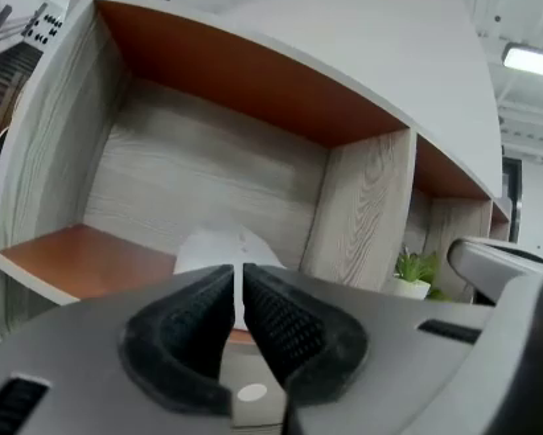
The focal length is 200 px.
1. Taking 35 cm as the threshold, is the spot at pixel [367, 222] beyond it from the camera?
No
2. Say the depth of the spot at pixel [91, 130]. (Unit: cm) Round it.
About 14 cm.
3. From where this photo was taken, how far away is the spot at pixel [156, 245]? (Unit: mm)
That's 221 mm.
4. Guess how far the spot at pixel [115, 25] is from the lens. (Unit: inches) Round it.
Estimated at 3 in.
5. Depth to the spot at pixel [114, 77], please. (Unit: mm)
133 mm from the camera.
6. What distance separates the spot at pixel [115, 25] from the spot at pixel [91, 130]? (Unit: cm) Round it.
About 11 cm.
